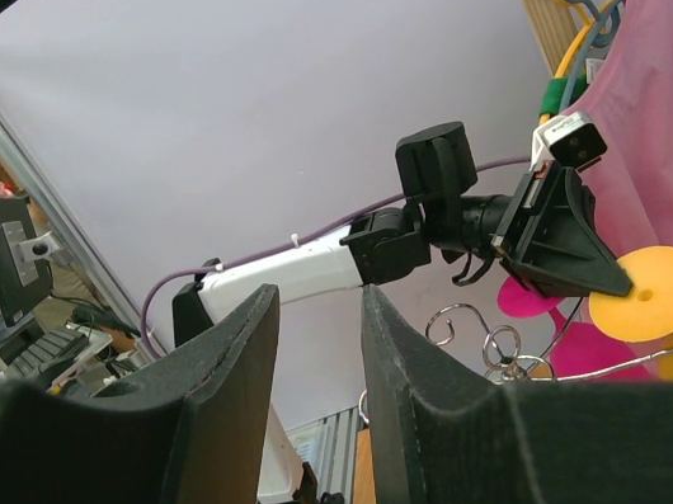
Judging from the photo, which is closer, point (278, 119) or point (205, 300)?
point (205, 300)

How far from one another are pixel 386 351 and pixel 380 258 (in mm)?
393

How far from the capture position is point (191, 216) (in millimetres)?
878

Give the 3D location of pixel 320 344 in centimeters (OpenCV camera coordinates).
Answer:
(-3.1, 17.7, 95.9)

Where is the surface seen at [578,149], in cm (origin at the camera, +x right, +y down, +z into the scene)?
(21.1, -9.0, 42.3)

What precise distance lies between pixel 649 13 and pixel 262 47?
1.706 feet

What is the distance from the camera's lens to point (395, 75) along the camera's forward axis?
0.753 meters

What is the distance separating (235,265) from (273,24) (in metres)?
0.409

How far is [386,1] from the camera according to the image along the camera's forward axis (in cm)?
71.3

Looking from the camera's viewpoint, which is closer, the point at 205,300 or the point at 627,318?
the point at 627,318

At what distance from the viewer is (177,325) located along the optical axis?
540 mm

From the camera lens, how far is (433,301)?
2.957 ft

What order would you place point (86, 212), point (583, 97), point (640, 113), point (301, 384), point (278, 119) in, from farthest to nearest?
point (301, 384)
point (86, 212)
point (278, 119)
point (640, 113)
point (583, 97)

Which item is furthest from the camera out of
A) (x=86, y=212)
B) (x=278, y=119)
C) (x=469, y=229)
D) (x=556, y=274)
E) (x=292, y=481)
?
(x=86, y=212)

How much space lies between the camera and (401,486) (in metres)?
0.064

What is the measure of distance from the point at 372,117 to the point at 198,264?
1.357 ft

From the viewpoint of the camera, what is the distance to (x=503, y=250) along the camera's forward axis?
0.398m

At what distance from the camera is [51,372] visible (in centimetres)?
89.7

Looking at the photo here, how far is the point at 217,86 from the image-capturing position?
0.786 meters

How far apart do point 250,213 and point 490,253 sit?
0.520 m

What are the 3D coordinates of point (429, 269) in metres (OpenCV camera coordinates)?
(0.165, 0.031, 0.877)

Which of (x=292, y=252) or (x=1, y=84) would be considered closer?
(x=292, y=252)

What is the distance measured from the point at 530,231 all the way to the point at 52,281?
93.4 centimetres
